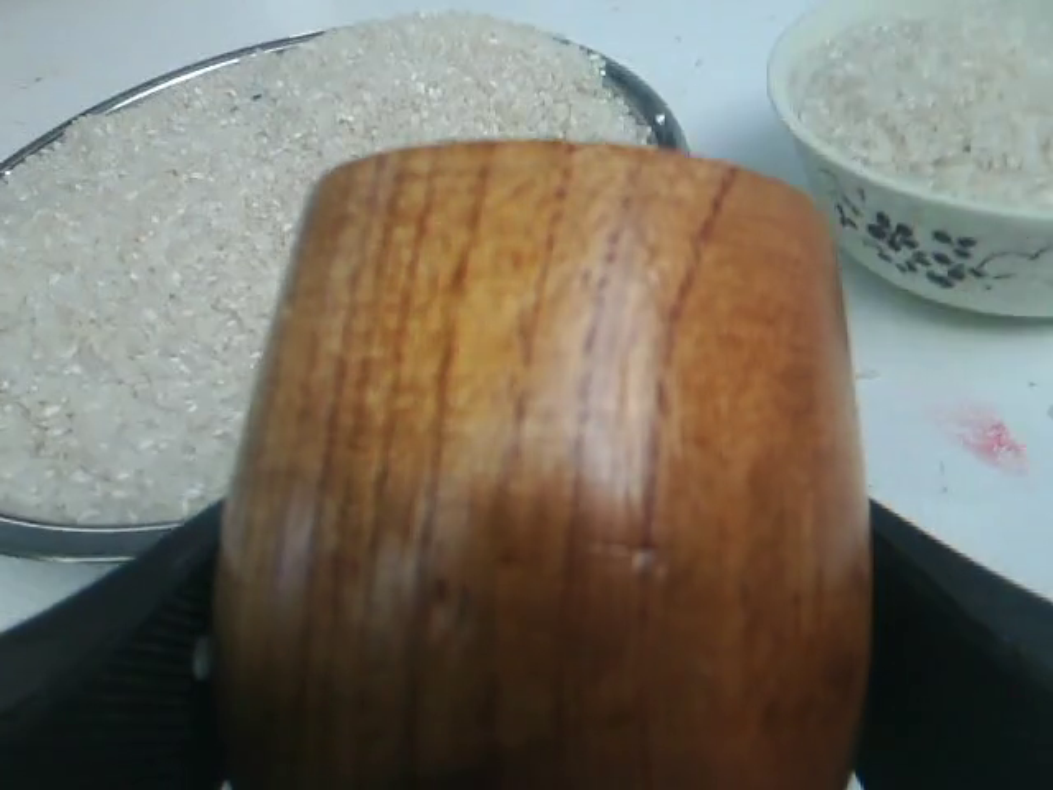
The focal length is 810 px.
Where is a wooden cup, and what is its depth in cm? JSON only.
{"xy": [547, 539], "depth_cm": 6.7}
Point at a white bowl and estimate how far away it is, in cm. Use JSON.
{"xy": [978, 255], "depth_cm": 17.8}
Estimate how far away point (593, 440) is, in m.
0.069
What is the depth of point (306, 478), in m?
0.074
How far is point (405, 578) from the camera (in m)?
0.068
